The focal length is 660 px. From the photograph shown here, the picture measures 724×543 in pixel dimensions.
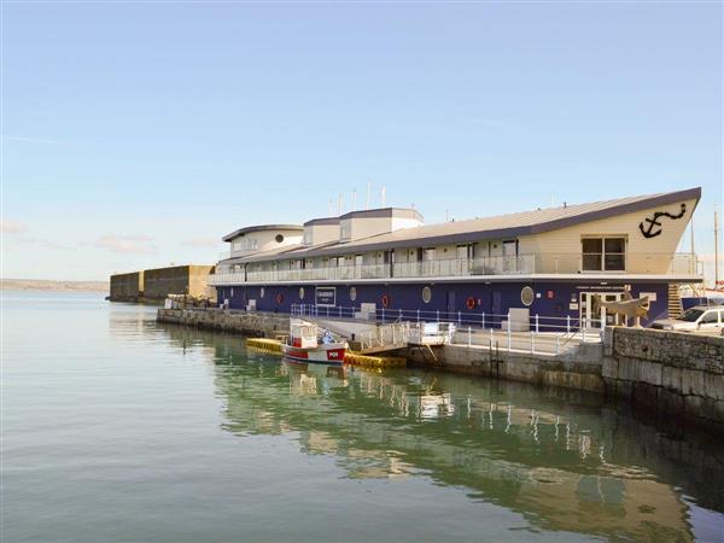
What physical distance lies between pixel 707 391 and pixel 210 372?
25.8 m

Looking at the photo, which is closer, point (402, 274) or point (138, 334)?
point (402, 274)

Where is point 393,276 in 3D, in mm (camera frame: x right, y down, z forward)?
(2178, 370, 45219)

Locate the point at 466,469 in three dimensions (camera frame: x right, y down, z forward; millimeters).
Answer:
(2825, 5373, 17969)

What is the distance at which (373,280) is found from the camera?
46.6 m

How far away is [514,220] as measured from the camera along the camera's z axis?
42219 mm

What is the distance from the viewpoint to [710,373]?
21625 millimetres

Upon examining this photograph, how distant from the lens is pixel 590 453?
1980 centimetres

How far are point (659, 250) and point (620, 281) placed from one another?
324 centimetres

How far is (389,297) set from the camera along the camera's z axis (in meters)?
46.5

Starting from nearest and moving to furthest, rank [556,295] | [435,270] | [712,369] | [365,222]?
[712,369] < [556,295] < [435,270] < [365,222]

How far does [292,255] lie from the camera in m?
58.7

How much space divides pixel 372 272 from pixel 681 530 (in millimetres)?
34692

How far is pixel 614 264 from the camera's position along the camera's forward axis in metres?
35.3

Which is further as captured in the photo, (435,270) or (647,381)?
(435,270)

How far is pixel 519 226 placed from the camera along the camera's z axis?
36812 millimetres

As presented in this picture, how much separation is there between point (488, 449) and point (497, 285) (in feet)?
60.0

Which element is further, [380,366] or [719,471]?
[380,366]

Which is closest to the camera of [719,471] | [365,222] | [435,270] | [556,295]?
[719,471]

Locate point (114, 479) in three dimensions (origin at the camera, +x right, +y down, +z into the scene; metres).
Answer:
(-6.34, 5.32, 16.97)

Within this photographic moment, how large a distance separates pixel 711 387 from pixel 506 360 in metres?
10.9

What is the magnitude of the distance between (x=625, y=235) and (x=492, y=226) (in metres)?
8.91

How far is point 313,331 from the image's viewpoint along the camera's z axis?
40969mm
